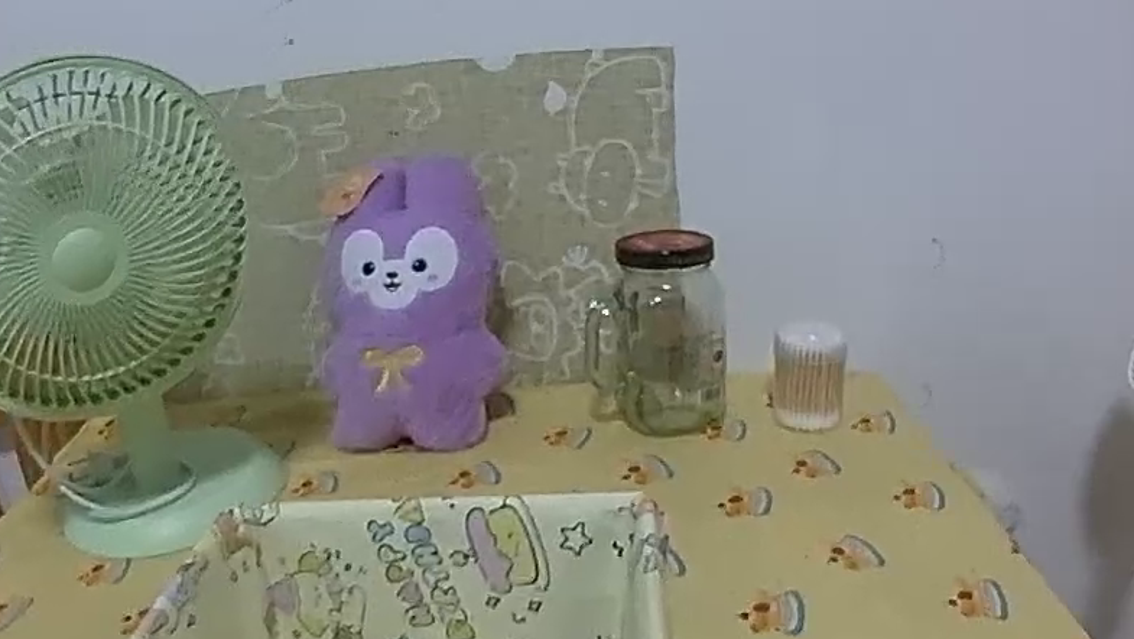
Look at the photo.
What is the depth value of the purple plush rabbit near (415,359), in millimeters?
Depth: 634 millimeters.
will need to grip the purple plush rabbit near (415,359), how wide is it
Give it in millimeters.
I'd say 122 millimeters.
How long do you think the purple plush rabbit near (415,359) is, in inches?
8.7 inches or so.
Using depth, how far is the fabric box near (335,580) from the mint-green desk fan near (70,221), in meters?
Around 0.241 meters.
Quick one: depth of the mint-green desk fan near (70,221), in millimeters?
426 millimeters.
